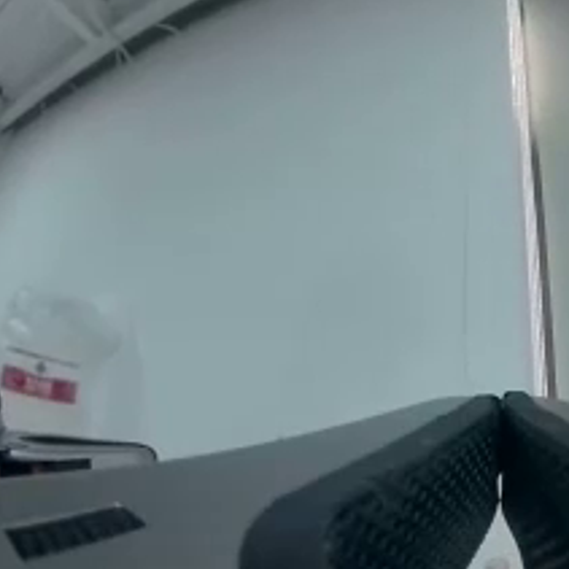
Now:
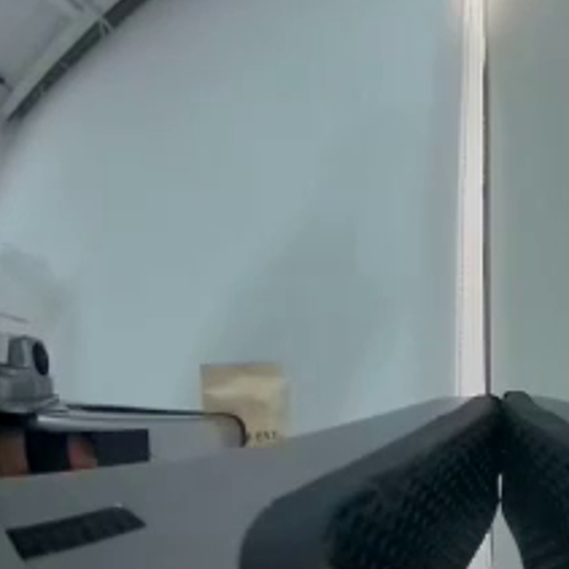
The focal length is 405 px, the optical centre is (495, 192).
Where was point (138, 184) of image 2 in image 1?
[204, 239]
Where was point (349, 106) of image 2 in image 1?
[440, 197]
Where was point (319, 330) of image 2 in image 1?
[439, 387]
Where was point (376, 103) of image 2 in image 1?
[466, 198]
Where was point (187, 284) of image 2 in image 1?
[287, 344]
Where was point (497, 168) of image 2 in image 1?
[555, 249]
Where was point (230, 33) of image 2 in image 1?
[290, 98]
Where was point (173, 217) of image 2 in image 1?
[258, 278]
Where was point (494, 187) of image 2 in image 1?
[553, 265]
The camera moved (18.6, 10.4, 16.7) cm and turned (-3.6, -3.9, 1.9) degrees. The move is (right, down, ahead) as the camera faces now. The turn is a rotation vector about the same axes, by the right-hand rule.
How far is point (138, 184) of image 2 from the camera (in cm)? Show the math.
Match in image 1: (204, 239)
Lens distortion: too large to triangulate
Estimated depth ≈ 80.3 cm
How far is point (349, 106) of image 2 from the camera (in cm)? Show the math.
Match in image 1: (440, 197)
Lens distortion: too large to triangulate
Estimated depth ≈ 64.2 cm
